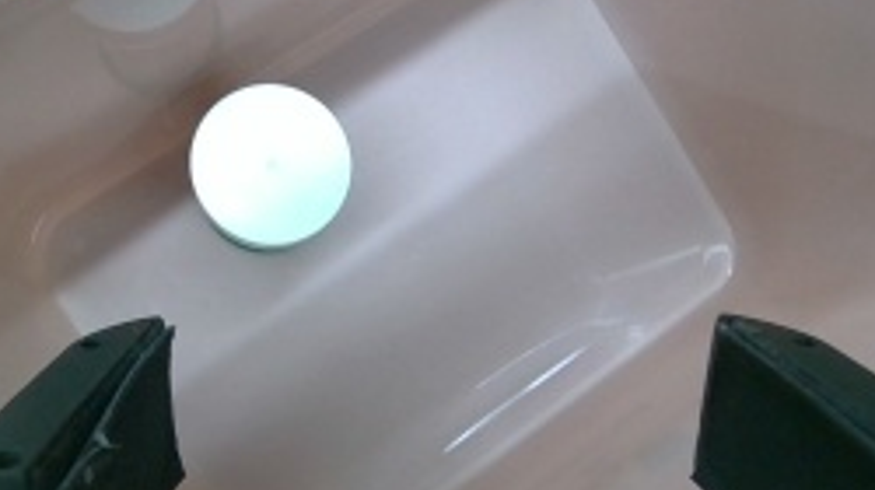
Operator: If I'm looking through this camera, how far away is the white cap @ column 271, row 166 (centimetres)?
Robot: 19 centimetres.
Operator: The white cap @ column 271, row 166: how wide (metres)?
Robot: 0.04 metres.
